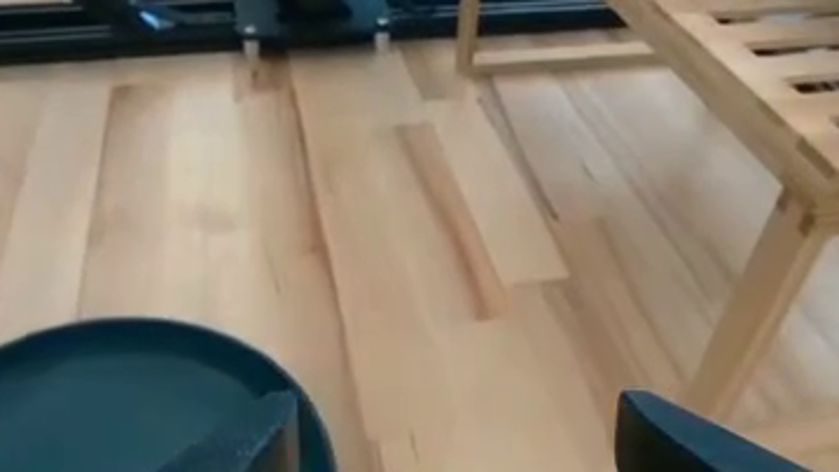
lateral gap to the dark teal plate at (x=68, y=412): left: 158 mm
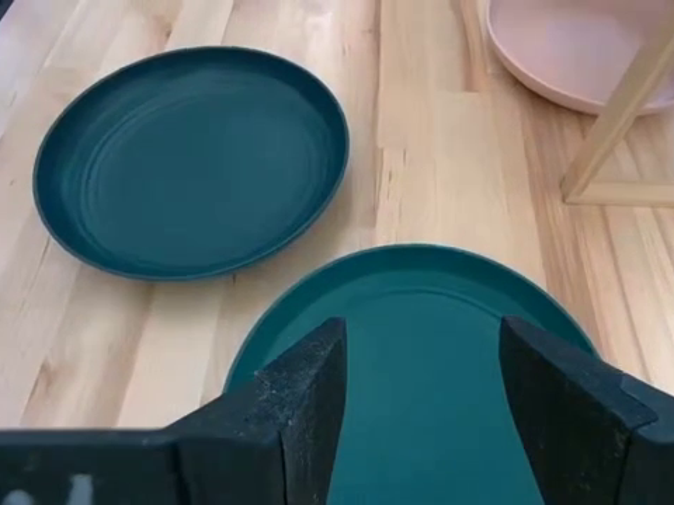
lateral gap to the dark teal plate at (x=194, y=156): left: 145 mm
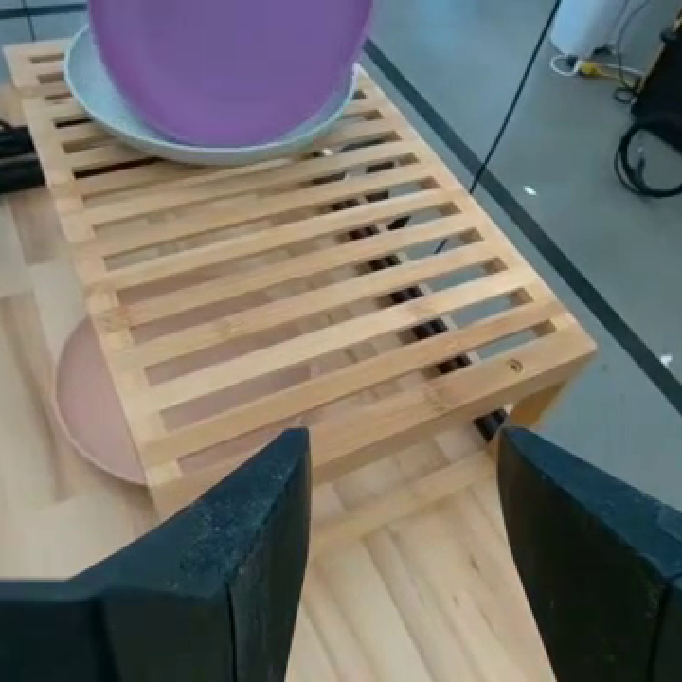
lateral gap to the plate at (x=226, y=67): left: 88 mm
